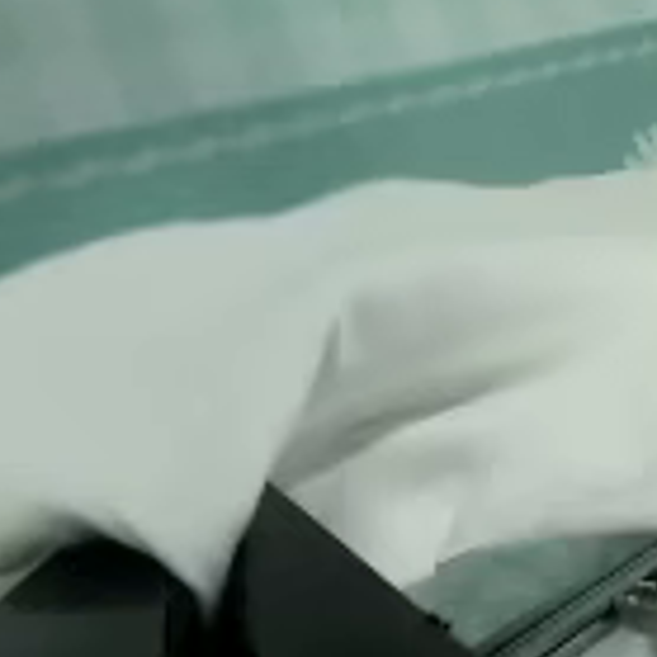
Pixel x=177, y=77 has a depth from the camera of 53.7 cm.
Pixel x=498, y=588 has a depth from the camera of 59.5 cm.
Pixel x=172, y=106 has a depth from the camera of 53.1 cm.
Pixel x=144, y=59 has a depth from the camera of 52.8 cm.
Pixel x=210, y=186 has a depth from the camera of 53.3 cm.
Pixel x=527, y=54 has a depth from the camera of 70.2 cm.
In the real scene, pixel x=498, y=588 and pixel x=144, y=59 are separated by 32.1 cm, point to point.
